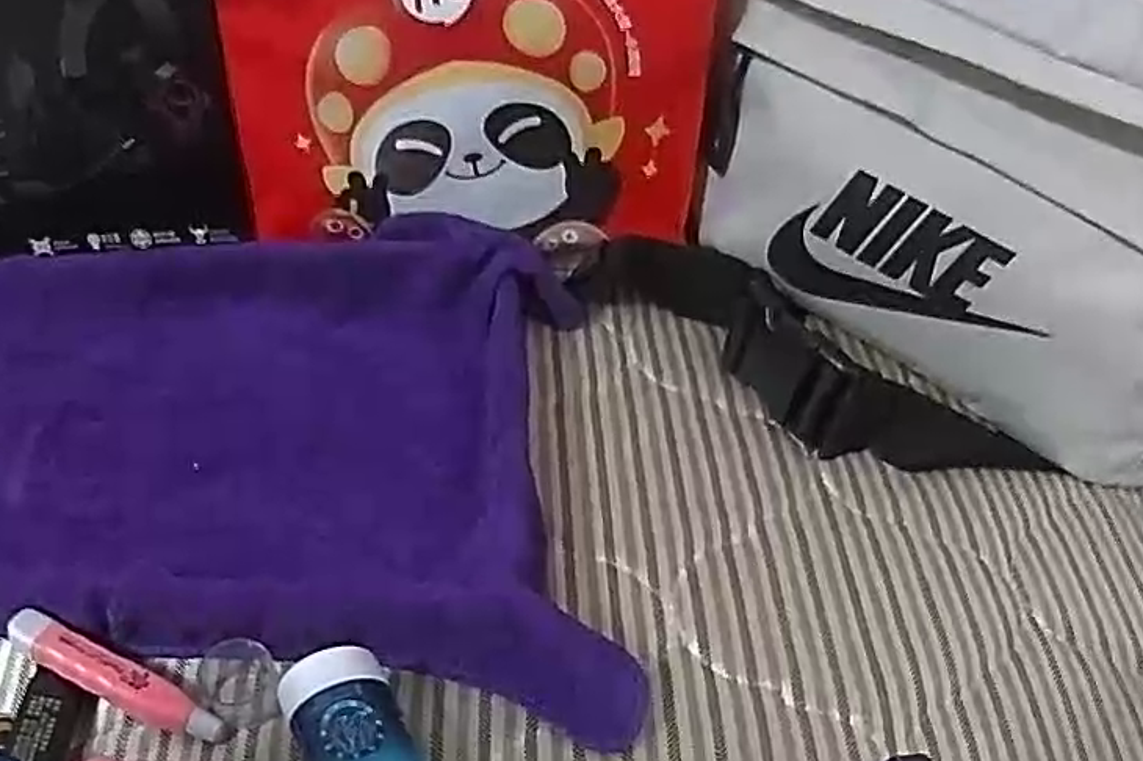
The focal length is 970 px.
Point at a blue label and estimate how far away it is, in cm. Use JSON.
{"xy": [351, 733], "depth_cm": 28.3}
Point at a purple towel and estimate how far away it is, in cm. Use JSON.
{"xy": [282, 443], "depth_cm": 41.1}
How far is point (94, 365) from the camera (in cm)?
45.5
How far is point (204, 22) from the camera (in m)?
0.417
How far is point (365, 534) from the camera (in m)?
0.375
